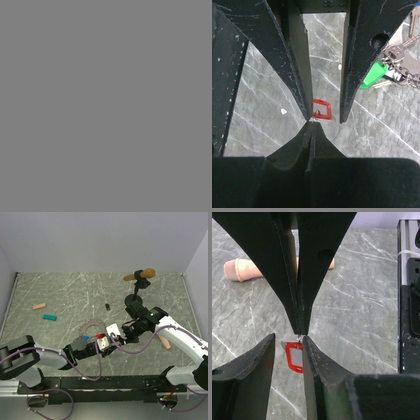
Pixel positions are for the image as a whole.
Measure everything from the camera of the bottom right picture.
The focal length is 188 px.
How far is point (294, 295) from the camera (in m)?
0.111
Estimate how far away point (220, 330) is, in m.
0.338
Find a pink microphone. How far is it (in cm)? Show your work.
Position in the image: (242, 268)
Edges: (239, 258), (244, 280)
Apparent span = sqrt((244 - 239)^2 + (280 - 258)^2) = 23 px
Physical span ≈ 4.6 cm
Distance from the camera = focal length * physical span / apparent span = 188 * 4.6 / 23 = 37.6 cm
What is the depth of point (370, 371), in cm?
26.0
